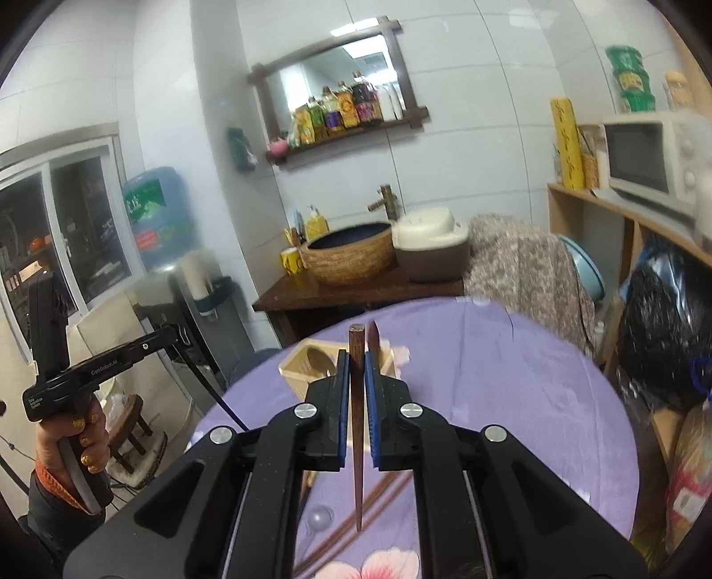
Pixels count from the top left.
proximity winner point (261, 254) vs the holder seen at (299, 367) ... The holder seen at (299, 367).
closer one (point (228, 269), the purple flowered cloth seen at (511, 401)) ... The purple flowered cloth seen at (511, 401).
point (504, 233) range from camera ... 721 millimeters.
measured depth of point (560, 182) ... 871 millimeters.
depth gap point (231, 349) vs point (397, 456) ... 1036 millimeters.
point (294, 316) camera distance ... 1096 millimeters.
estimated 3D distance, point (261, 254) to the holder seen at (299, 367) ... 871 millimeters.
